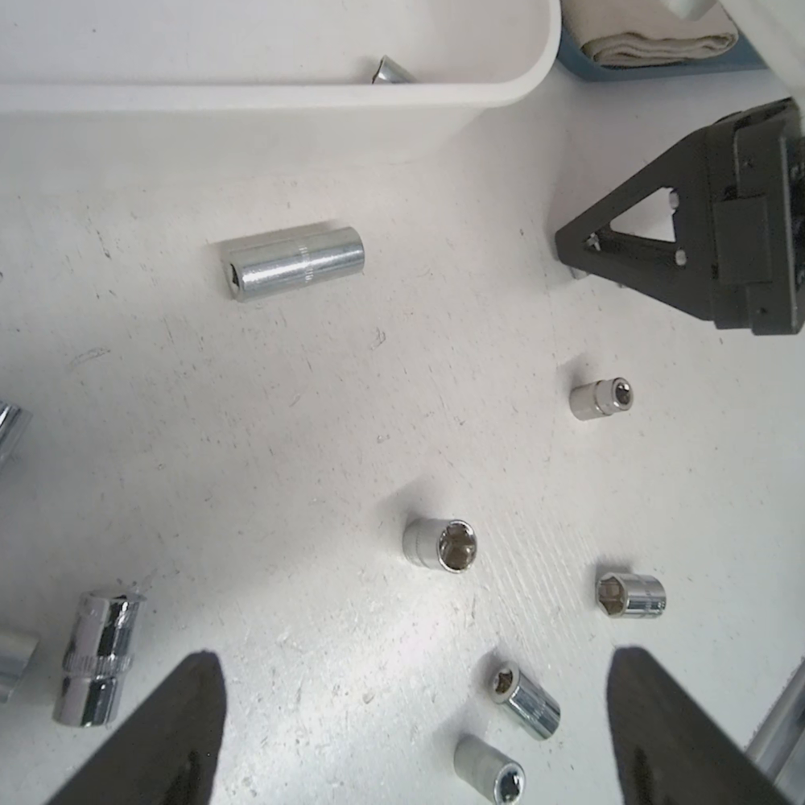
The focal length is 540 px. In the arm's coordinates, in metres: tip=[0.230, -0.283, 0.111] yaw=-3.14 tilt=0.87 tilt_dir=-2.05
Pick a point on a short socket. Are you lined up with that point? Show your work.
Short socket: at (604, 397)
Spot straight below the gripper: (243, 589)
Error right in the picture ≈ 0.147 m
Error up in the picture ≈ 0.066 m
Picture right, in the arm's axes = (cos(yaw), sin(yaw)) = (cos(-3.14), sin(-3.14)) = (-1.000, -0.002)
Picture up, in the arm's axes = (-sin(yaw), cos(yaw)) = (0.002, -1.000)
Move = error right × picture right + error up × picture up = 0.147 × (-1.000, -0.002) + 0.066 × (0.002, -1.000) = (-0.147, -0.066) m
Target = tip + move = (0.230, -0.283) + (-0.147, -0.066) = (0.083, -0.349) m
Length of the move = √((-0.147)² + (-0.066)²) = 0.161 m
Lined up (within 0.02 m)? 0.161 ≥ 0.02, so no
